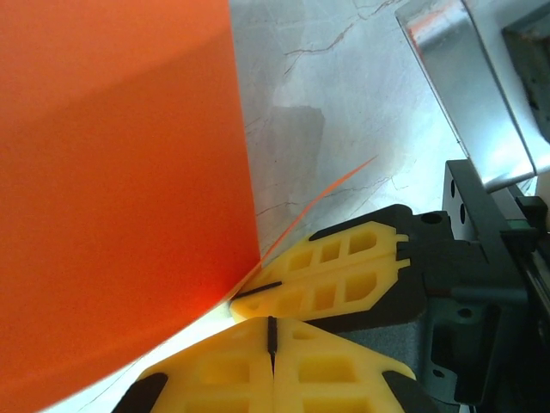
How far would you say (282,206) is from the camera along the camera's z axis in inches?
4.81

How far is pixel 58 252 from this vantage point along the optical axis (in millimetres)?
72

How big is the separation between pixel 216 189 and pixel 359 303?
1.95 inches

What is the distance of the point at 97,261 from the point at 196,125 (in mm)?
40

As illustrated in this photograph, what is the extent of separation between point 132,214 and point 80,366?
46mm

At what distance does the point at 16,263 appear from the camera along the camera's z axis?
0.068 metres

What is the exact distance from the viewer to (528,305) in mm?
81

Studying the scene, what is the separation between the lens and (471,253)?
0.086 metres

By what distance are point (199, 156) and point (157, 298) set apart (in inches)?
1.73

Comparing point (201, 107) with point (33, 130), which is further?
point (201, 107)

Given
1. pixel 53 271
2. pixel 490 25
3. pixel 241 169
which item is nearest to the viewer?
pixel 490 25

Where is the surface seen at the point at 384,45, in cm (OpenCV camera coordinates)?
(4.2, -5.9, 12.1)

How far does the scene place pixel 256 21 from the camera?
0.082 metres

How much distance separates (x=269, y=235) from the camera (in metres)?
0.124

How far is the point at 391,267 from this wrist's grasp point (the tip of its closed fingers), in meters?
0.038

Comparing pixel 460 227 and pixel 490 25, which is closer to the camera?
pixel 490 25

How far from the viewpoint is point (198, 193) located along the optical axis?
0.091 metres

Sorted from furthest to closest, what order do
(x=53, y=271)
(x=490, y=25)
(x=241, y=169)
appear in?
(x=241, y=169) > (x=53, y=271) > (x=490, y=25)

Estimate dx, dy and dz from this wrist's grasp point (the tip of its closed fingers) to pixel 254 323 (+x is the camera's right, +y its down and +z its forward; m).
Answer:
(-0.005, -0.007, -0.009)

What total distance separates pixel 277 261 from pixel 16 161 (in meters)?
0.089

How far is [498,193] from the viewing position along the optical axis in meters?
0.106

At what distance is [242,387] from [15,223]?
0.173 feet

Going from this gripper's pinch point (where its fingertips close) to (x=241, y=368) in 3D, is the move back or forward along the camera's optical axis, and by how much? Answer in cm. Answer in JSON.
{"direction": "back", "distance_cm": 2.3}

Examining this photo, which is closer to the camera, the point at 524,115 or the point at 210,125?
the point at 524,115

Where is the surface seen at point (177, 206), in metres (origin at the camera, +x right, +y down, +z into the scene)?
(-0.024, 0.000, 0.089)

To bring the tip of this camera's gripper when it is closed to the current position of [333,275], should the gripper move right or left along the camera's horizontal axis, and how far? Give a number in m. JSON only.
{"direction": "right", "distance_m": 0.019}

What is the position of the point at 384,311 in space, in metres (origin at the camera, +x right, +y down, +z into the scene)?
(0.028, 0.025, 0.083)
